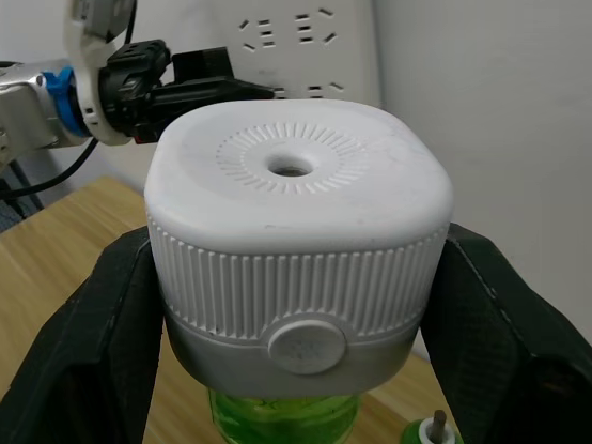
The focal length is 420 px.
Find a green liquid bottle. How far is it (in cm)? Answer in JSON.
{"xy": [282, 417], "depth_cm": 8.8}
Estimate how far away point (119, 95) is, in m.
0.248
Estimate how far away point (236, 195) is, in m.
0.068
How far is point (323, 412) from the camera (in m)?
0.090
